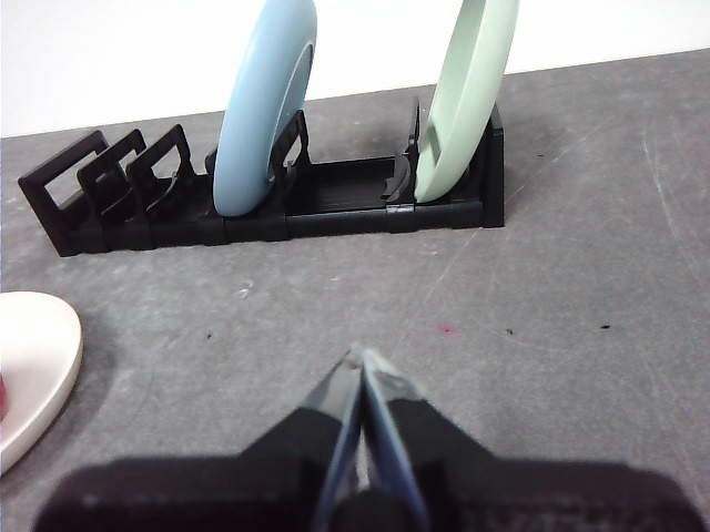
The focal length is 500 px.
Query: Give the 3D distance separating the point at column 605, row 300 and the point at column 253, row 432.
1) 22.1 cm 2) 10.4 cm
Result: 1
Query: Give the 3D distance separating the point at column 377, row 418 and the rack at column 333, row 194.
1) 20.0 cm 2) 38.9 cm
Result: 2
Query: Give the 3D distance separating the point at column 424, row 295 and the point at column 31, row 203.
1) 144.4 cm 2) 35.1 cm 3) 71.2 cm
Result: 2
Query: Give the 3D distance separating the point at column 9, row 77 and the point at column 372, row 169.
1) 130.7 cm 2) 64.8 cm
Result: 2
